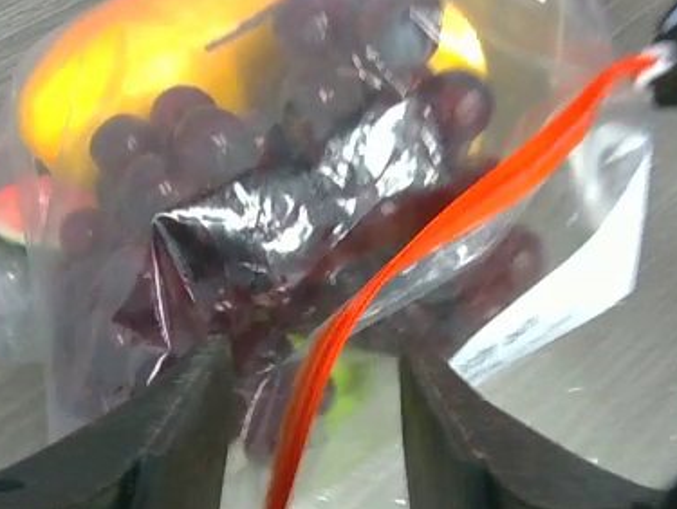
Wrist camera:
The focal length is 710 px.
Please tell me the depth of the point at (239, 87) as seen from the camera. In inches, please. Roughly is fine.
Approximately 8 inches.
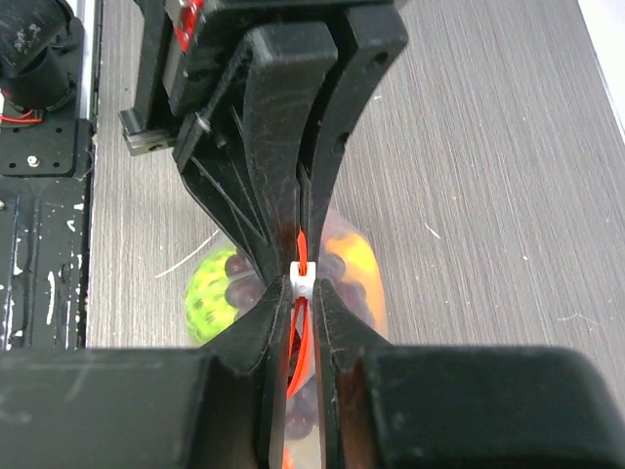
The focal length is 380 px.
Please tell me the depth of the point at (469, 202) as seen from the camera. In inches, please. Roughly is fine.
Approximately 19 inches.
